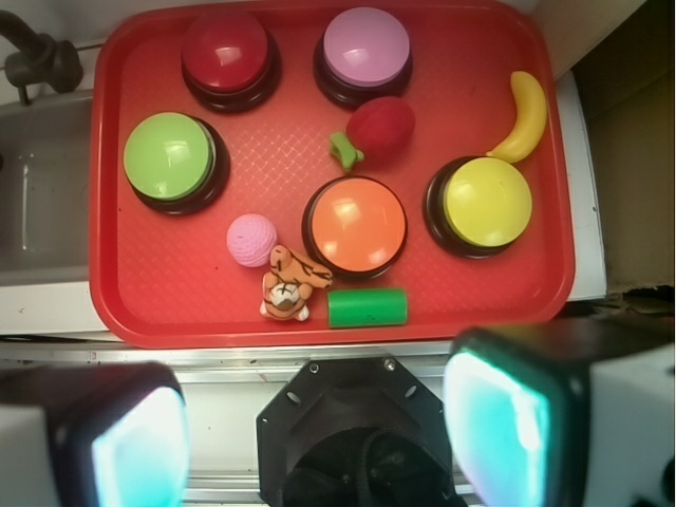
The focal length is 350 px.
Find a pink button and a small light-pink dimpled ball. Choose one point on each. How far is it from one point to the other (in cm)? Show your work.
Pink button: at (365, 53), depth ≈ 27.6 cm
Small light-pink dimpled ball: at (251, 240), depth ≈ 26.3 cm
Offset across the image ≈ 17.6 cm
Depth offset = 27.6 - 26.3 = 1.3 cm
Total distance = √(offset across the image² + depth offset²) = √(17.6² + 1.3²) = 17.6 cm
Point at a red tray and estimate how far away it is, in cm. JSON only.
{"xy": [137, 306], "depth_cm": 29.0}
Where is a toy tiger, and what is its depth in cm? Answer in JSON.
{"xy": [288, 283], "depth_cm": 27.1}
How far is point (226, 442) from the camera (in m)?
0.283
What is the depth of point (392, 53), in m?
0.275
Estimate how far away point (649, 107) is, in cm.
25.7
